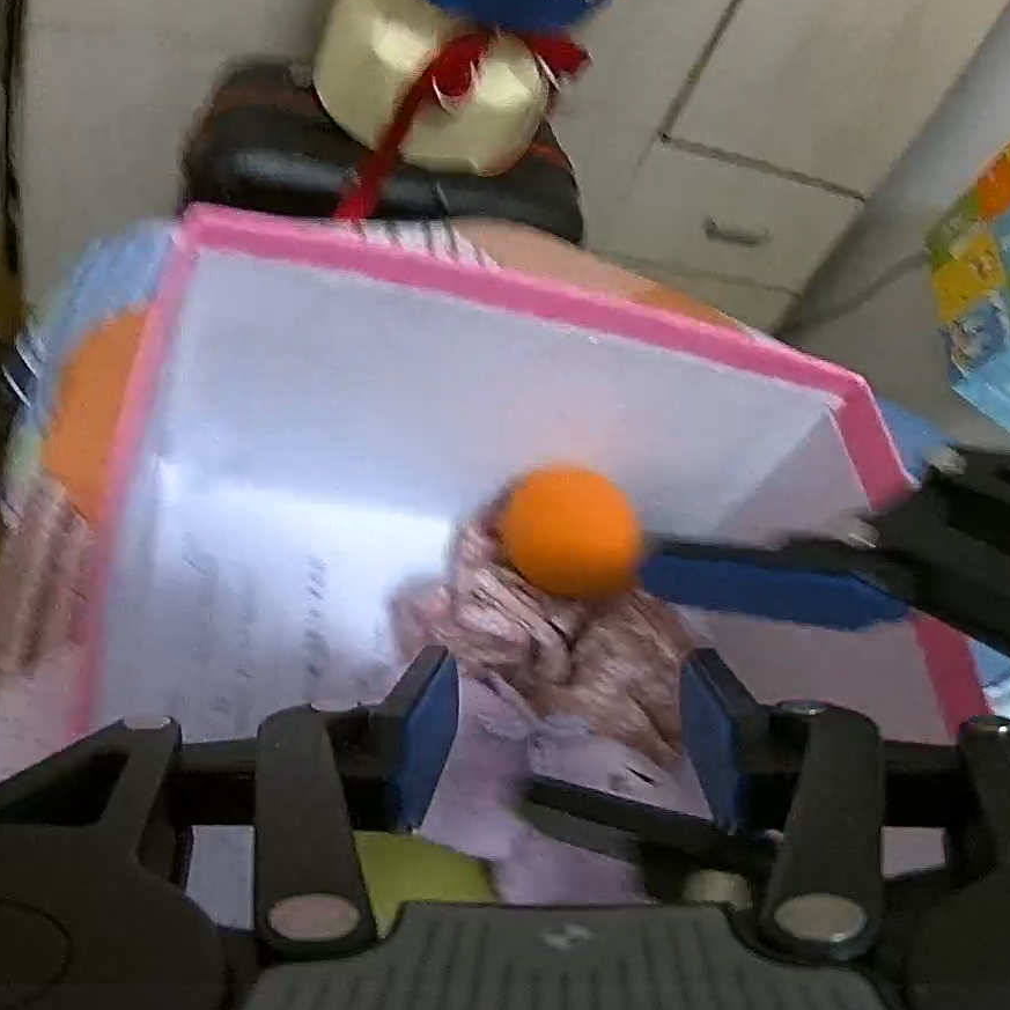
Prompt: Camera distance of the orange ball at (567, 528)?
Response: Close to 25.3 centimetres.

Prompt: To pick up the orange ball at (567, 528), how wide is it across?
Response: Looks like 4.3 centimetres.

